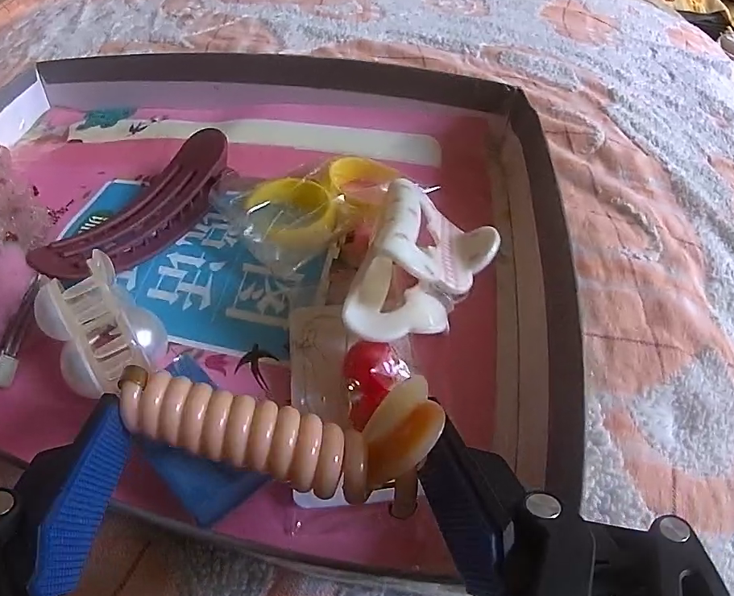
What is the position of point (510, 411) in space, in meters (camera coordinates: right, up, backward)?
(0.048, -0.037, -0.155)

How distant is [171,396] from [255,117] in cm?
19.5

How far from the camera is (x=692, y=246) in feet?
0.713

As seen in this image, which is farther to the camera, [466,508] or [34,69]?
[34,69]

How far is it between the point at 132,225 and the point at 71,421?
8.5cm

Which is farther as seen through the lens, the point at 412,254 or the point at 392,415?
the point at 412,254

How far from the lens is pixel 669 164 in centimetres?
25.9

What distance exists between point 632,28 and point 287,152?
47.0 cm

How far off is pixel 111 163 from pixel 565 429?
241 millimetres

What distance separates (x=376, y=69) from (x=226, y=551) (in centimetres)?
22.7

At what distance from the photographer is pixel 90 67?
247 mm

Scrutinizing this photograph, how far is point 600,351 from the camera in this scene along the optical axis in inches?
6.83

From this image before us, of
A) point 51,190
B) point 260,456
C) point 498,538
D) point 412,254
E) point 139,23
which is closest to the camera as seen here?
point 498,538

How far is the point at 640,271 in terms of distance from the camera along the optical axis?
7.91 inches

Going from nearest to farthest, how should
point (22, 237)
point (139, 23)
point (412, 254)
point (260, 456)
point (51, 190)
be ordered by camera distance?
point (260, 456)
point (412, 254)
point (22, 237)
point (51, 190)
point (139, 23)

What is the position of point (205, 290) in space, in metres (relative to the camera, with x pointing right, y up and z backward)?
(-0.060, 0.003, -0.178)

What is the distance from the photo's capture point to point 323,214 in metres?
0.187

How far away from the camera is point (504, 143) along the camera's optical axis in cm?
23.9

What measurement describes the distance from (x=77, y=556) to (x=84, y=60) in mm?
290

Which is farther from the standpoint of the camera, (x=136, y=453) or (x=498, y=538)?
(x=136, y=453)

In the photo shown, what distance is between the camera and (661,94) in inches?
13.31

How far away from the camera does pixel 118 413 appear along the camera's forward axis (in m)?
0.099

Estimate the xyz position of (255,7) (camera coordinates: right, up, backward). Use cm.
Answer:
(-9.2, 26.6, -38.8)
